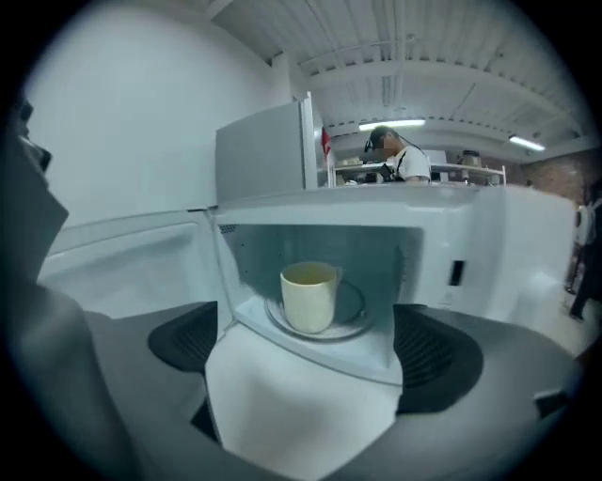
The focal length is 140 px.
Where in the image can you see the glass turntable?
(356,318)

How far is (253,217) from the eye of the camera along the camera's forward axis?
0.601 ft

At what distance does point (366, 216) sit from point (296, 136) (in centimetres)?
56.9

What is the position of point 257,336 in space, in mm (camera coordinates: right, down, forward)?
(-89, 193, 246)

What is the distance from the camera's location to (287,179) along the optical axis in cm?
55.9

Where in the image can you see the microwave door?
(123, 269)

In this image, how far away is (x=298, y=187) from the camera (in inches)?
21.76

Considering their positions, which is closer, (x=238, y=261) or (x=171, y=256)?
(x=171, y=256)

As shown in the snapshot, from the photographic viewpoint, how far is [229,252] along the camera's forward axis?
0.841 ft

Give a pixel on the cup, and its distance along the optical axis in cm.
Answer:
(308,297), 18.3 cm

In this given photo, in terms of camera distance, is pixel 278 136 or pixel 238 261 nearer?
pixel 238 261

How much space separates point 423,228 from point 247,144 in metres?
0.74

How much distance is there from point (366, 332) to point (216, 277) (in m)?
0.28

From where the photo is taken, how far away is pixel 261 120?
0.53 m

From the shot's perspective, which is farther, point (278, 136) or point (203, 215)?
point (278, 136)

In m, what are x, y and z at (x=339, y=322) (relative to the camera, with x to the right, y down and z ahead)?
(0.066, 0.145, 0.226)

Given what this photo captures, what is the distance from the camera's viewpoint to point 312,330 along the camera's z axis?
200 millimetres

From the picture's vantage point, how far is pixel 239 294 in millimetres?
276

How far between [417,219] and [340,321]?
0.21m

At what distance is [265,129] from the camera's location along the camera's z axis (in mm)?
533
